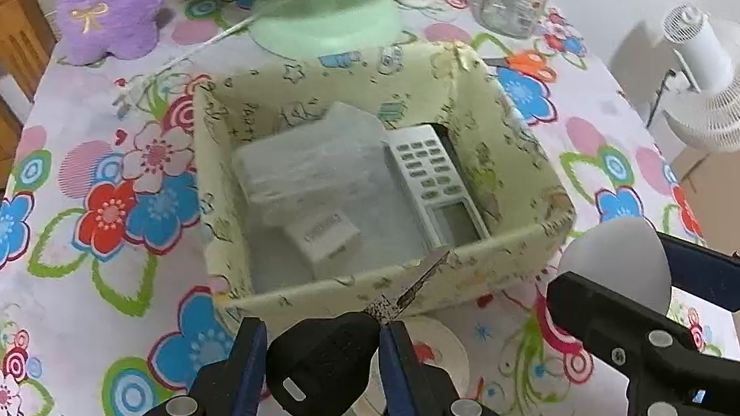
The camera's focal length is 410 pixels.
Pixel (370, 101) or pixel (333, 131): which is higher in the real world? Pixel (333, 131).
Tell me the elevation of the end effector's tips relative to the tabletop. 0.137m.
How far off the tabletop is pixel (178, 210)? 0.000m.
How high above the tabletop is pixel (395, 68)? 0.086m.
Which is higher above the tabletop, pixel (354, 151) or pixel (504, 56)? Pixel (354, 151).
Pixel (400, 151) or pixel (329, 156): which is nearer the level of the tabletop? Pixel (400, 151).
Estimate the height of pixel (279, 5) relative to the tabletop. 0.027m.
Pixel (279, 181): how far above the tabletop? 0.070m.
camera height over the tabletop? 0.269m.
